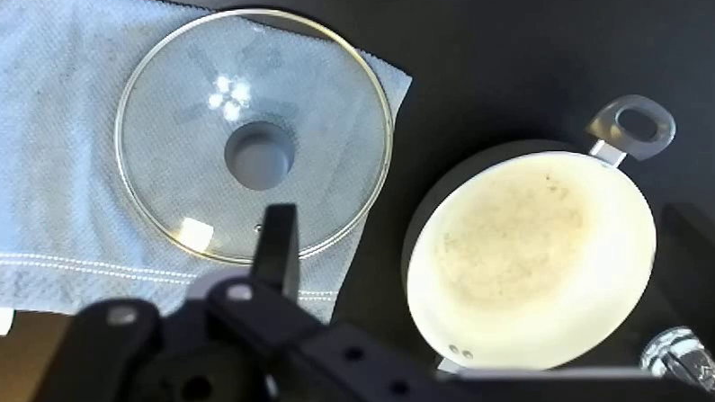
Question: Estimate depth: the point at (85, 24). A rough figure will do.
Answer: 57cm

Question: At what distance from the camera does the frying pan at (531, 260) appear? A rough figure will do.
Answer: 75cm

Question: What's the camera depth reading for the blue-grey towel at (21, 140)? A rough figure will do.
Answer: 61cm

